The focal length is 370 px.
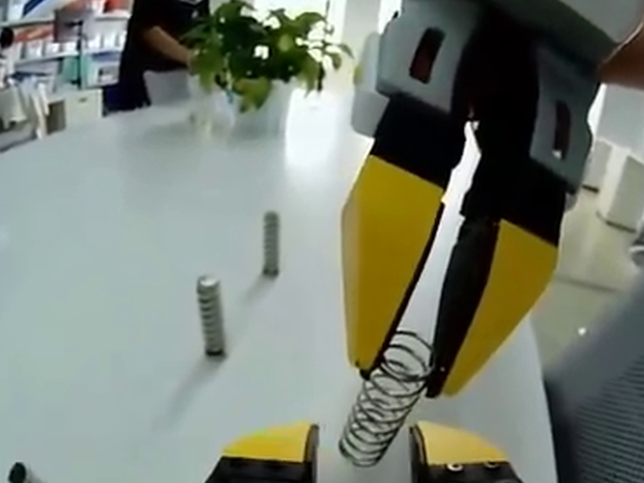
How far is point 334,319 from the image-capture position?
0.875ft

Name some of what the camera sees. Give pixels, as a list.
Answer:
- small wire spring (388, 405)

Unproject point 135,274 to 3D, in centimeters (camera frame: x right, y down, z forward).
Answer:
(-16.7, 2.8, 29.9)

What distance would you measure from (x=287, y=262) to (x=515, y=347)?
0.208 metres

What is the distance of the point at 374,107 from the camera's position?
9.3cm

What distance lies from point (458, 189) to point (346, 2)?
4.960 m

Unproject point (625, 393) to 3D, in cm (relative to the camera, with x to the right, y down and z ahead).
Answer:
(19.0, 9.8, 16.1)

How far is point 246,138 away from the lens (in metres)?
0.775

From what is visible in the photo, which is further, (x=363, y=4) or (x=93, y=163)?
(x=363, y=4)

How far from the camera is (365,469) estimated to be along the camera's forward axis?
0.524ft

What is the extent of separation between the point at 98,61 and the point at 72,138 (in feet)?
13.544

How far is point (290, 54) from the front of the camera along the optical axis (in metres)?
0.733

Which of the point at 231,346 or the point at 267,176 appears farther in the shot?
the point at 267,176

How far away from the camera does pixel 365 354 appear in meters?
0.078

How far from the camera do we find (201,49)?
0.771 meters

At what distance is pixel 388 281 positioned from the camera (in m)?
0.079

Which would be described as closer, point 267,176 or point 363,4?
point 267,176

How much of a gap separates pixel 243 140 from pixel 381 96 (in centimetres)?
71.6
